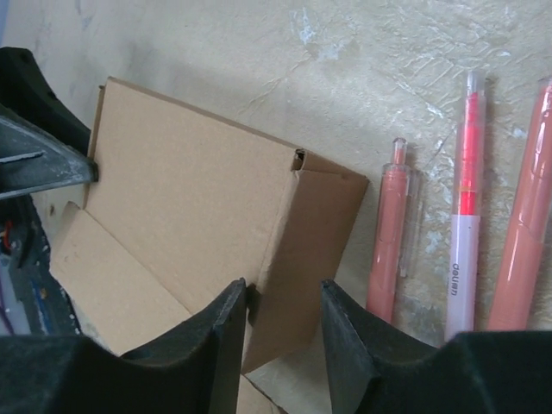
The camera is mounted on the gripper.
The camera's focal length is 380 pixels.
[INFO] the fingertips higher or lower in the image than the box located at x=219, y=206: Lower.
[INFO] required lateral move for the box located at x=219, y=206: Left.
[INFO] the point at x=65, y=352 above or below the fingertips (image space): Below.
